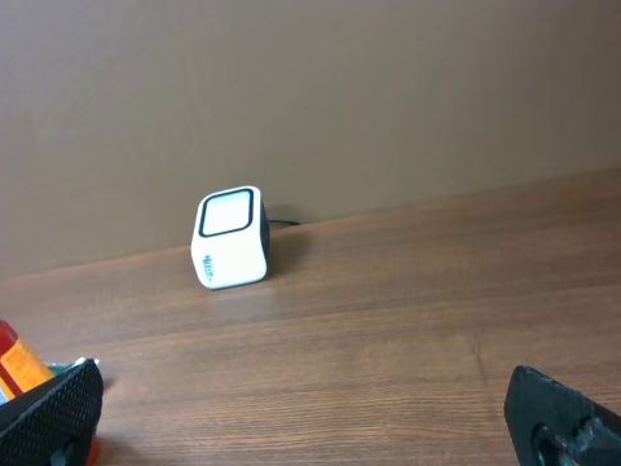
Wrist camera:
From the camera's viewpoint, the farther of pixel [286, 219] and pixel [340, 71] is pixel [286, 219].
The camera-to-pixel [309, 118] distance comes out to 0.573 metres.
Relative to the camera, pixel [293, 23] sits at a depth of 0.521 metres.
